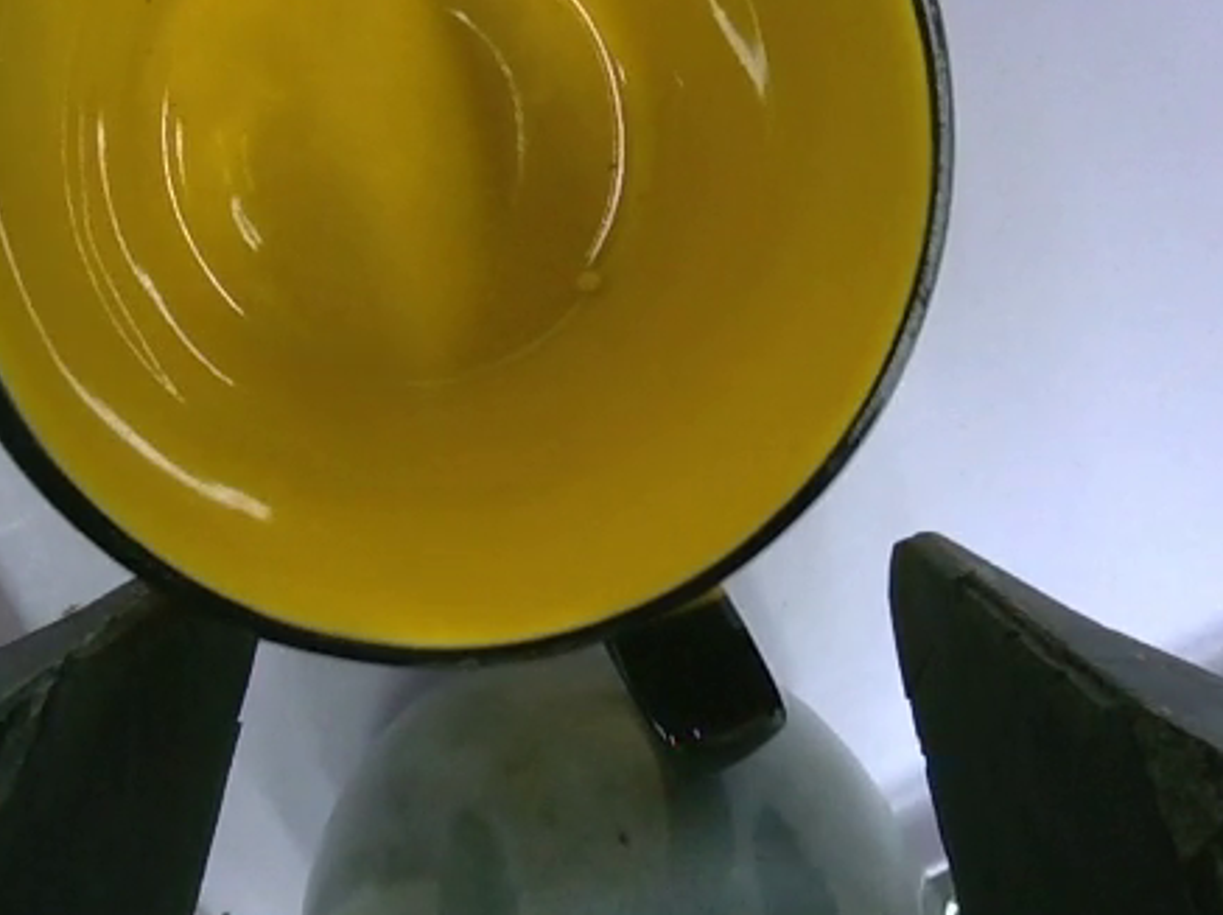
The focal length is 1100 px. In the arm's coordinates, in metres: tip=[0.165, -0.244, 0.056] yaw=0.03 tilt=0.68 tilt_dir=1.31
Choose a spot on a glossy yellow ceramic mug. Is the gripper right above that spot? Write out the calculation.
Glossy yellow ceramic mug: at (429, 141)
Spot straight below the gripper: (578, 562)
Error right in the picture ≈ -0.015 m
Error up in the picture ≈ 0.056 m
Picture right, in the arm's axes = (cos(yaw), sin(yaw)) = (cos(0.03), sin(0.03)) = (1.000, 0.030)
Picture up, in the arm's axes = (-sin(yaw), cos(yaw)) = (-0.030, 1.000)
Move = error right * picture right + error up * picture up = -0.015 * (1.000, 0.030) + 0.056 * (-0.030, 1.000) = (-0.017, 0.056) m
Goal = tip + move = (0.165, -0.244) + (-0.017, 0.056) = (0.148, -0.188) m
Distance to move = sqrt((-0.017)^2 + 0.056^2) = 0.059 m
Lined up (within 0.02 m)? 0.059 >= 0.02, so no
